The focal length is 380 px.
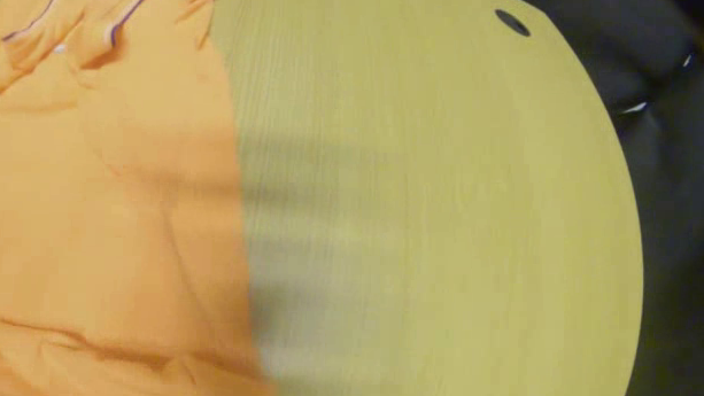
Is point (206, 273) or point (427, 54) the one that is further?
point (427, 54)

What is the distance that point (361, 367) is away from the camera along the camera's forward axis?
17.7cm

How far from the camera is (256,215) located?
189 millimetres

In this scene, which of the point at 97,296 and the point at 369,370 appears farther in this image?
the point at 369,370

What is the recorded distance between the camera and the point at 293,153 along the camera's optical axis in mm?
212

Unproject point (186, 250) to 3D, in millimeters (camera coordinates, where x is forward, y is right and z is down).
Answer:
(167, -81, 29)

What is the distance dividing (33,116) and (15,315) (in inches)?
5.63

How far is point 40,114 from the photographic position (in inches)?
6.49

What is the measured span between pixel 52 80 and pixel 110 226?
0.14m

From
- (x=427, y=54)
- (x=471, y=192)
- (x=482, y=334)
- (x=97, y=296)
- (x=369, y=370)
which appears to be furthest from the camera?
(x=427, y=54)

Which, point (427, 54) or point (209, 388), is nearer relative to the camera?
point (209, 388)

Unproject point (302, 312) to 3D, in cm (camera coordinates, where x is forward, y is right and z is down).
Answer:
(17.7, -2.3, 6.5)

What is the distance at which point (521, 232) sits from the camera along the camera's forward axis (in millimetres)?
252

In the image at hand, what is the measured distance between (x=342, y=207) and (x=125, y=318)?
13.3cm

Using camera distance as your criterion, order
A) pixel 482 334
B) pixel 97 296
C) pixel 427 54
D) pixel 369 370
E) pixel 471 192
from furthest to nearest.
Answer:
pixel 427 54
pixel 471 192
pixel 482 334
pixel 369 370
pixel 97 296

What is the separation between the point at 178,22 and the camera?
230mm

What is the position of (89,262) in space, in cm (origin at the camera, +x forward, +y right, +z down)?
(14.4, -12.7, 3.3)

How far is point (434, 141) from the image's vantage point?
255 millimetres

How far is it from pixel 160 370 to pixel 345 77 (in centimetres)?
23.8

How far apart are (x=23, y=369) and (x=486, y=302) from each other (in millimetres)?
270

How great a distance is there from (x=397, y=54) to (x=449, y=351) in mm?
248

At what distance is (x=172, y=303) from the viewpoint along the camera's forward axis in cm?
15.3

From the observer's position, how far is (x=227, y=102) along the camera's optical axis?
0.694 feet
